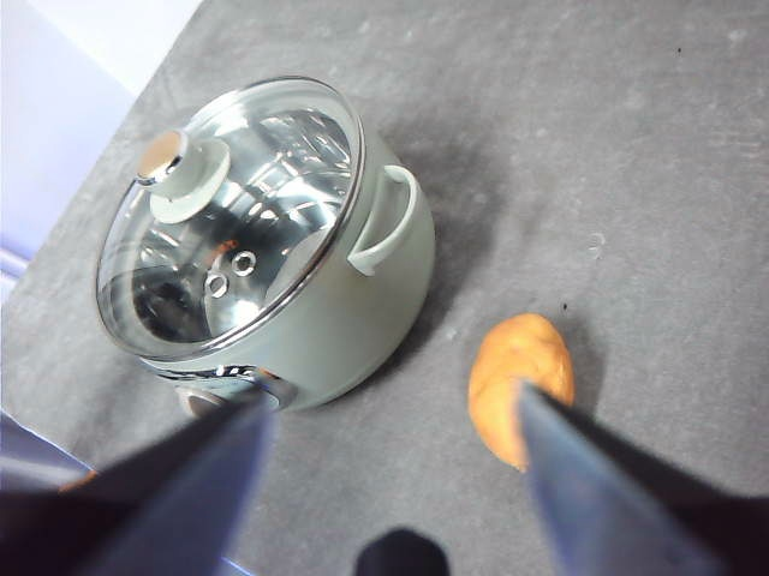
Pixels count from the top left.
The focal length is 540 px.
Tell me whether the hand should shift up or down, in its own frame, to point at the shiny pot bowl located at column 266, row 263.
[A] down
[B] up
[A]
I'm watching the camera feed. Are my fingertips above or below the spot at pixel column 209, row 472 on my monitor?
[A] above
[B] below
[A]
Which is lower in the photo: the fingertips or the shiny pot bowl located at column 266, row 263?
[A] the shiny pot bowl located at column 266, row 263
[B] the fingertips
[B]
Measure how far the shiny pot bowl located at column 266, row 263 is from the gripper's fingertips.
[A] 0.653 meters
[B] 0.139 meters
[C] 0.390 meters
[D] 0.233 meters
[C]
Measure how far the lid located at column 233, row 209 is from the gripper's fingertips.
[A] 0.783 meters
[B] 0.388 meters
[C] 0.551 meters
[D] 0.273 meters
[B]
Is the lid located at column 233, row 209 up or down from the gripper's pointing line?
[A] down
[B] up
[A]
